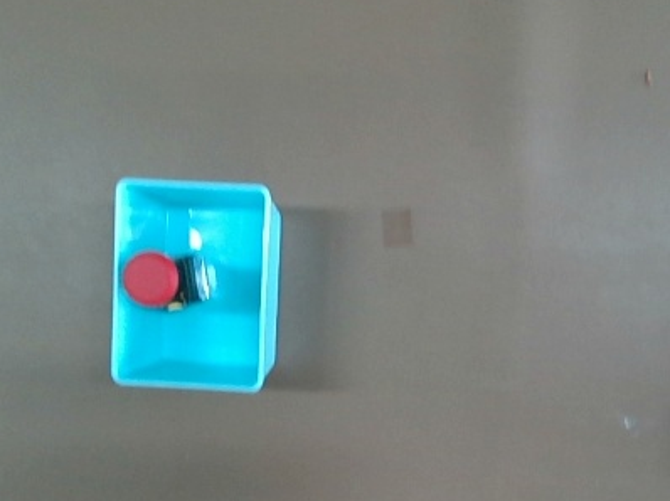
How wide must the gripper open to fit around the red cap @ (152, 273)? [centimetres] 3.8
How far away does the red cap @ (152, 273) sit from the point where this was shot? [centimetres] 44.5
